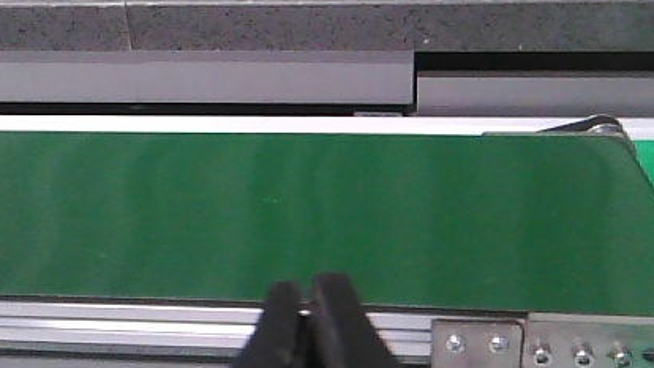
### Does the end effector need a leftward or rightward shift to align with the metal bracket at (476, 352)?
Confirmed: right.

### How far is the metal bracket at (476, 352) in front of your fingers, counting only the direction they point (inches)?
5.6 inches.

